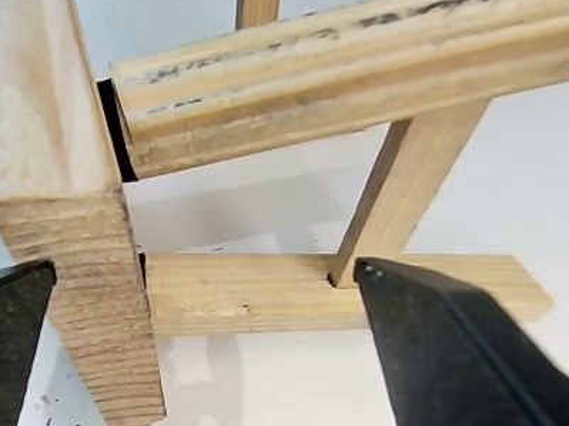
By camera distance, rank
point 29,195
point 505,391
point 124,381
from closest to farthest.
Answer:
1. point 505,391
2. point 29,195
3. point 124,381

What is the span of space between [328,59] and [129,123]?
0.157ft

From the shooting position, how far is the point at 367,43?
100mm

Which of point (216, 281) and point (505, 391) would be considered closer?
point (505, 391)

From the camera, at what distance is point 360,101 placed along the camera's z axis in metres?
0.103

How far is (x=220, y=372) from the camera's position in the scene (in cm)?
21.4

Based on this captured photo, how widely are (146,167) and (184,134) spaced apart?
1.4 centimetres

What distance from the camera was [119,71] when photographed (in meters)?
0.106

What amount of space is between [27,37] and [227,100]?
0.062 metres

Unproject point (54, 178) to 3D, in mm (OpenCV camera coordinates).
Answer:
(-48, -7, 86)

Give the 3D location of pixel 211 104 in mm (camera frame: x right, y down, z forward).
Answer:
(-17, -25, 99)

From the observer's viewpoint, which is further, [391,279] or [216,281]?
[216,281]

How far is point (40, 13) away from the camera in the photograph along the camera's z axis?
12.0 centimetres

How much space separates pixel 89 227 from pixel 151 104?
3.3 centimetres

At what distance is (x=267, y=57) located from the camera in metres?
0.100

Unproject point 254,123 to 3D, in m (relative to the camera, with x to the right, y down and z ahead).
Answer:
(-0.007, -0.020, 0.100)

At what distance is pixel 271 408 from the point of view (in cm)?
20.8

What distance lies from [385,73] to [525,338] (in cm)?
6.0

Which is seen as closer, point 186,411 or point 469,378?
point 469,378

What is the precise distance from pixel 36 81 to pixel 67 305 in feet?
0.188

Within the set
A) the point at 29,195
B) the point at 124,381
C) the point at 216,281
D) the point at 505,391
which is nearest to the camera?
the point at 505,391

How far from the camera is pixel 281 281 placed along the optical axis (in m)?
0.215

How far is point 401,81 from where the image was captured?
103 millimetres
